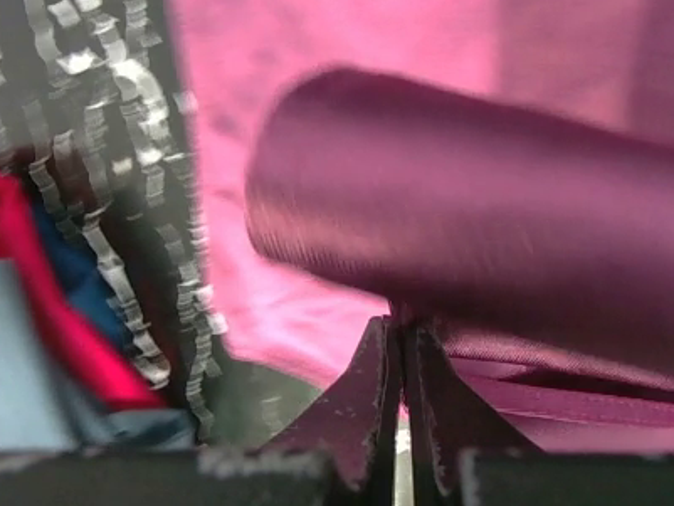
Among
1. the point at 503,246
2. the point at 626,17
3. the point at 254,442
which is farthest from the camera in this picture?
the point at 626,17

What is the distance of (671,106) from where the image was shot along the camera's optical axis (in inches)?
6.69

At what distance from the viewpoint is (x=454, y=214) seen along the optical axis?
0.433ft

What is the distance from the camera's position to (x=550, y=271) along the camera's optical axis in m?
0.130

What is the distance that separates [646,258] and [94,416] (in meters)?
0.319

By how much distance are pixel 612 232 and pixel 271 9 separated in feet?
0.504

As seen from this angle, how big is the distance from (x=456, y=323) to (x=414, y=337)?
0.022 m

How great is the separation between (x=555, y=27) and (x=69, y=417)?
30.4 cm

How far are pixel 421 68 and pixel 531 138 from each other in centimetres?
8.1

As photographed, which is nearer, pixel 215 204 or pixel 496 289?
pixel 496 289

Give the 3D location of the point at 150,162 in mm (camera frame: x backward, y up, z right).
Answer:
(-303, 40, -82)

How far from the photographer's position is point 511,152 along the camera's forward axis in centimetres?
13.3

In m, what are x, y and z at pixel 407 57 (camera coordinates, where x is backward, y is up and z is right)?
(-0.208, 0.062, 0.023)

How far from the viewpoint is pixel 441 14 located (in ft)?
0.641

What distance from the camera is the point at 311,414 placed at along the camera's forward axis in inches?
3.61

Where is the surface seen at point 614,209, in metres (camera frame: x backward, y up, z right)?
(-0.123, 0.009, 0.054)

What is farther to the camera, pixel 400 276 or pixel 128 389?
pixel 128 389

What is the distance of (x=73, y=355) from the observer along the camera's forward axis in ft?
1.203

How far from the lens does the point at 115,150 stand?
1.026ft

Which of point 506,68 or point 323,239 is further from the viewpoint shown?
point 506,68

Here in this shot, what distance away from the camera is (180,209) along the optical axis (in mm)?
306

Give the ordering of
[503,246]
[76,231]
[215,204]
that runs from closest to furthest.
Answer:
[503,246], [215,204], [76,231]

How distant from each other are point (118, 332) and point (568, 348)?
290mm
